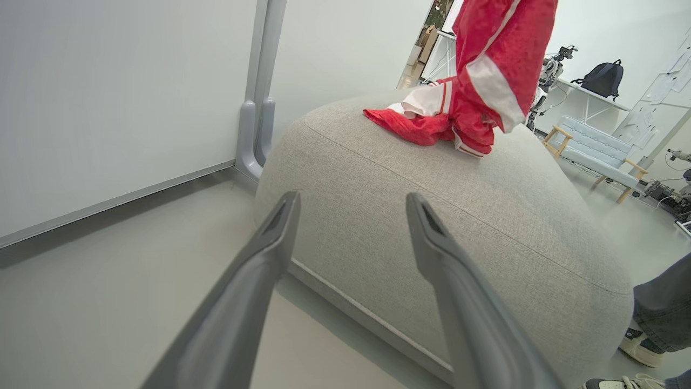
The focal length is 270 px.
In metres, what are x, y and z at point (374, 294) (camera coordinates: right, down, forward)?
(0.041, 0.159, 0.385)

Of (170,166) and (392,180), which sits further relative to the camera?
(170,166)

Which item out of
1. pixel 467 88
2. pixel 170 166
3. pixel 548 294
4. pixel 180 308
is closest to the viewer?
pixel 548 294

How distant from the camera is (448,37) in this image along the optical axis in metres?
3.53

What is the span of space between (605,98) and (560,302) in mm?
3685

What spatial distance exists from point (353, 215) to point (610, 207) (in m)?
2.48

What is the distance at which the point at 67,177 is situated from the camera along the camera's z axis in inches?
14.86

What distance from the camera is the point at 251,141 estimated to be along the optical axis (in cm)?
66.9

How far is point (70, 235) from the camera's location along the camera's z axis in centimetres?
45.3

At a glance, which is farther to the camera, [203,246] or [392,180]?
[203,246]

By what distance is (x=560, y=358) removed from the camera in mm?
301

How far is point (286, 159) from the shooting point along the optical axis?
0.40 metres

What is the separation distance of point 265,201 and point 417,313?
28.2 centimetres

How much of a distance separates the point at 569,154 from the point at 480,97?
7.709ft

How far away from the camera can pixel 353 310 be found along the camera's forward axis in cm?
43.4

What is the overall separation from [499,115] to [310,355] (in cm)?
46.7

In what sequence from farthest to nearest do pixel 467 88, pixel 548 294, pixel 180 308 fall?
pixel 180 308, pixel 467 88, pixel 548 294

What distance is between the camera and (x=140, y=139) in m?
0.45

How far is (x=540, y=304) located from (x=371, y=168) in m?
0.26

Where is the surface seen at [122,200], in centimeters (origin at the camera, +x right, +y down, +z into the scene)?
(-41.7, 2.7, 47.5)

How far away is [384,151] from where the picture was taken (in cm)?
36.7

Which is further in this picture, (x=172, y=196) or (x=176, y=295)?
(x=172, y=196)

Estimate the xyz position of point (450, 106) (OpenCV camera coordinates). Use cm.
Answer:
(15.1, -11.6, 38.1)
